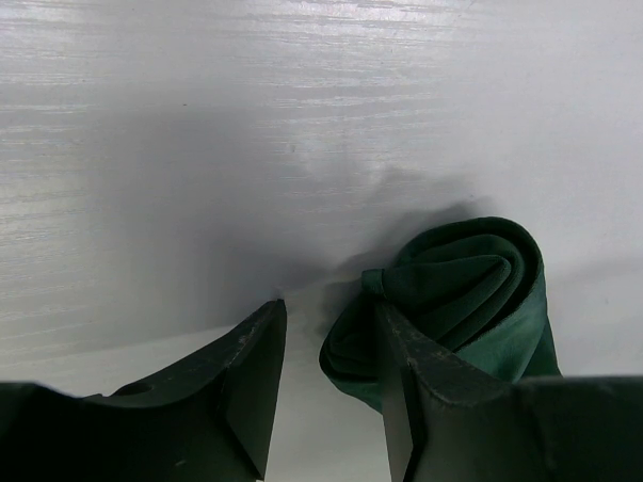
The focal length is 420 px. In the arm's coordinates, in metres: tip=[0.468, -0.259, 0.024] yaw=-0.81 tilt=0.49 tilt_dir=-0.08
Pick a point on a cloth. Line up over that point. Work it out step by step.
Cloth: pixel (467, 279)
Where the gripper would land: (321, 295)
Error right in the picture ≈ 0.048 m
Error up in the picture ≈ 0.008 m
Picture right, in the arm's axes = (cos(yaw), sin(yaw)) = (cos(-0.81), sin(-0.81)) = (0.689, -0.724)
Picture up, in the arm's axes = (-sin(yaw), cos(yaw)) = (0.724, 0.689)
Move = error right · picture right + error up · picture up = 0.048 · (0.689, -0.724) + 0.008 · (0.724, 0.689) = (0.039, -0.029) m
Goal = tip + move = (0.468, -0.259) + (0.039, -0.029) = (0.507, -0.288) m
Length of the move = √(0.039² + (-0.029)²) = 0.049 m
Lined up already (within 0.02 m)? 0.049 ≥ 0.02, so no
